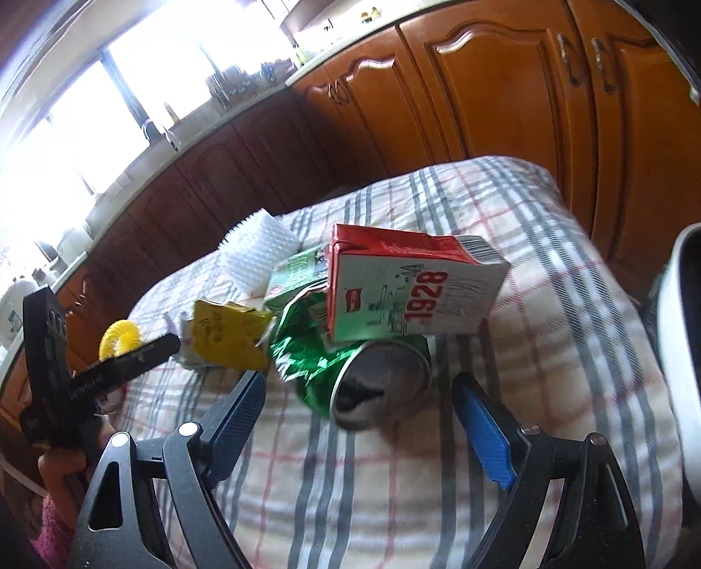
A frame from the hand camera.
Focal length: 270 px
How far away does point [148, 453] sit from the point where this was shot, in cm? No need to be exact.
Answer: 6 cm
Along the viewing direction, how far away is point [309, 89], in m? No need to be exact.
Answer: 0.95 m
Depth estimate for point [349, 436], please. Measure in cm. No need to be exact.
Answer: 13 cm
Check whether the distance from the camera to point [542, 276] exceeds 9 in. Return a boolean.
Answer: False
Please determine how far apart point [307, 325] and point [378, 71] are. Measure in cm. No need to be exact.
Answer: 86 cm
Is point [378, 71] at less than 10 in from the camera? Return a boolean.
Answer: False
